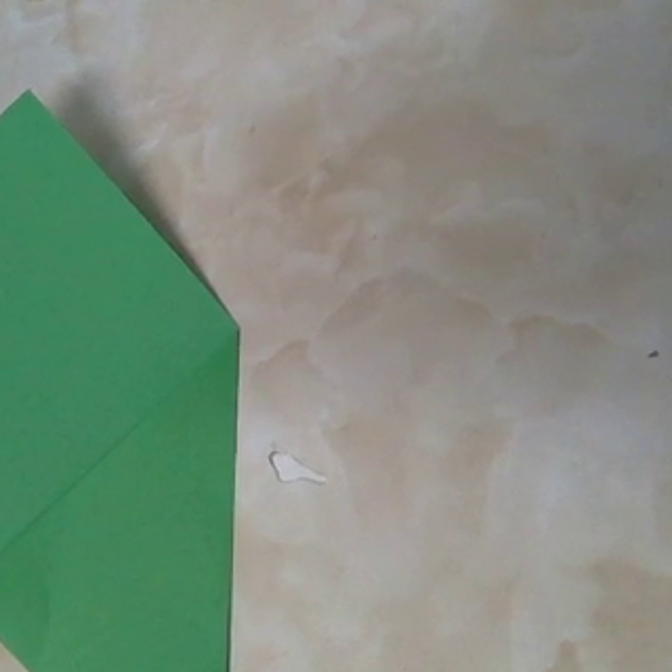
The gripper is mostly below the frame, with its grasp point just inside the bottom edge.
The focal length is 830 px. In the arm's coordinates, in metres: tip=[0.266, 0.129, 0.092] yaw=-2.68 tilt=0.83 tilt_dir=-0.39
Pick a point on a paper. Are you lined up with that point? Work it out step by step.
Paper: at (30, 351)
Where the gripper would land if lowered straight down: (574, 555)
Error right in the image ≈ -0.139 m
Error up in the image ≈ 0.047 m
Image right, in the arm's axes = (cos(yaw), sin(yaw)) = (cos(-2.68), sin(-2.68)) = (-0.895, -0.445)
Image up, in the arm's axes = (-sin(yaw), cos(yaw)) = (0.445, -0.895)
Move = error right × image right + error up × image up = -0.139 × (-0.895, -0.445) + 0.047 × (0.445, -0.895) = (0.145, 0.020) m
New position = tip + move = (0.266, 0.129) + (0.145, 0.020) = (0.411, 0.149) m
Length of the move = √(0.145² + 0.020²) = 0.146 m
Lined up (within 0.02 m)? 0.146 ≥ 0.02, so no
